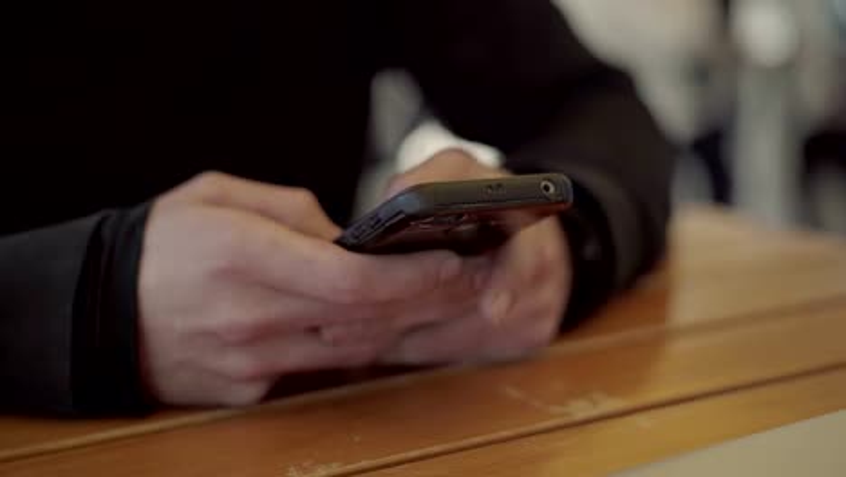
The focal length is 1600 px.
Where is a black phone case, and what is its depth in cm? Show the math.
Pixel: (458, 214)
Opposite edges: (337, 241), (572, 192)
Size in the image = √((572 - 337)² + (241 - 192)²) = 240 px
Real size ≈ 11.2 cm
Depth = focal length · real size / size in the image = 1600 · 11.2 / 240 = 74.7 cm
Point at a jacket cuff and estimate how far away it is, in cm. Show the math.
Pixel: (111, 318)
Opposite edges: (103, 412), (118, 210)
Size in the image = √((118 - 103)² + (412 - 210)²) = 203 px
Real size ≈ 10.3 cm
Depth = focal length · real size / size in the image = 1600 · 10.3 / 203 = 81.2 cm
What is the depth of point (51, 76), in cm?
102.9
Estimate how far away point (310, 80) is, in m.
1.151
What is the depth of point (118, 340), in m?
0.807
